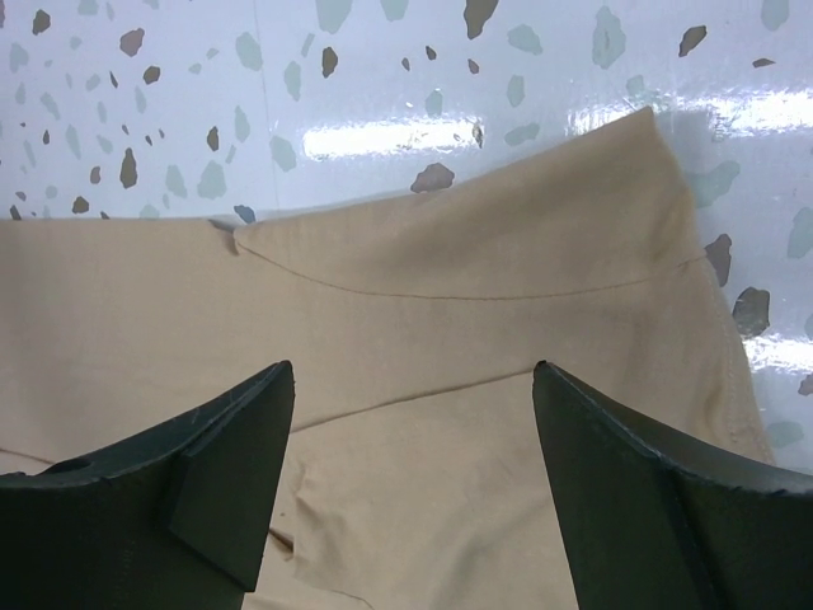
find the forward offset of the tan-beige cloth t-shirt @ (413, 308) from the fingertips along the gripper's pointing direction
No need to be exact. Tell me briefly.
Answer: Estimated 75 mm.
